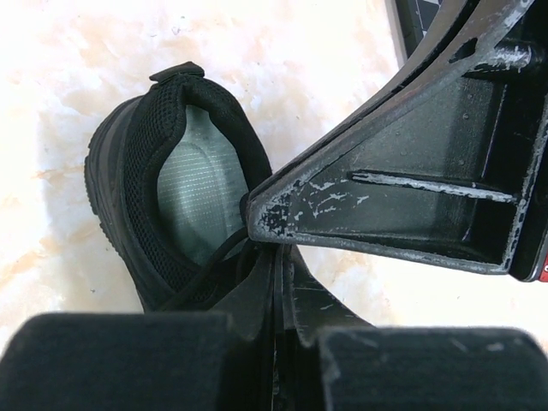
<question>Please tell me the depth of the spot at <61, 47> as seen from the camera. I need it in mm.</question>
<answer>Approximately 240mm.</answer>
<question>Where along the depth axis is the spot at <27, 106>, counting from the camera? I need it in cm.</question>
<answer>22.5cm from the camera.</answer>
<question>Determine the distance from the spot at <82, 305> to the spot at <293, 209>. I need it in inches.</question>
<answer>~6.6in</answer>
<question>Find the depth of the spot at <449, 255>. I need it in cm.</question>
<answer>Looks like 11.4cm.</answer>
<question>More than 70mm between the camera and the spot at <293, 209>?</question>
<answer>yes</answer>
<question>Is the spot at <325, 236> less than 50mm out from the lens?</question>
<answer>no</answer>
